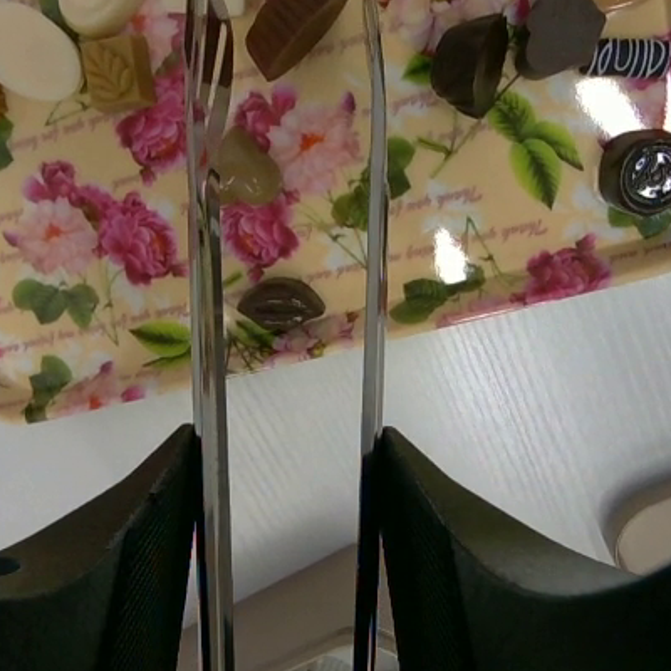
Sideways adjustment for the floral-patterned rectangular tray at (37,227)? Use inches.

3.9 inches to the left

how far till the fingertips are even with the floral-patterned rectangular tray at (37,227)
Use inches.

4.9 inches

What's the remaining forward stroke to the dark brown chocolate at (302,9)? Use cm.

13.3 centimetres

